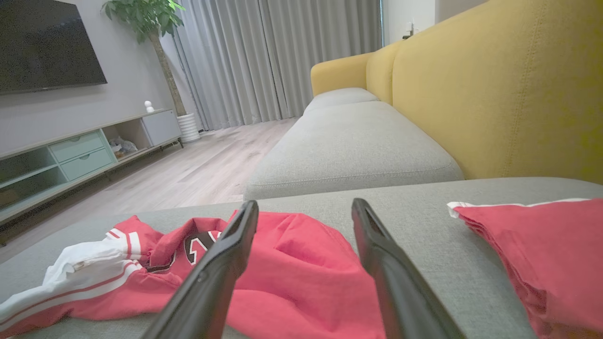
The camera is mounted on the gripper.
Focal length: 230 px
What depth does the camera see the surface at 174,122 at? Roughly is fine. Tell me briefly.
Estimated at 2.8 meters.
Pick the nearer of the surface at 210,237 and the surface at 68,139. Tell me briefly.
That would be the surface at 210,237.
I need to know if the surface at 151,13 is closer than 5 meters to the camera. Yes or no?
Yes.
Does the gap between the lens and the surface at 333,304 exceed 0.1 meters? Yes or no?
Yes.
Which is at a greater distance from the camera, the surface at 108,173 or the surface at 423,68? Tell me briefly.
the surface at 108,173
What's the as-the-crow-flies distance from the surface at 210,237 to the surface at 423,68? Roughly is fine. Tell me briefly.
That's roughly 1.0 meters.
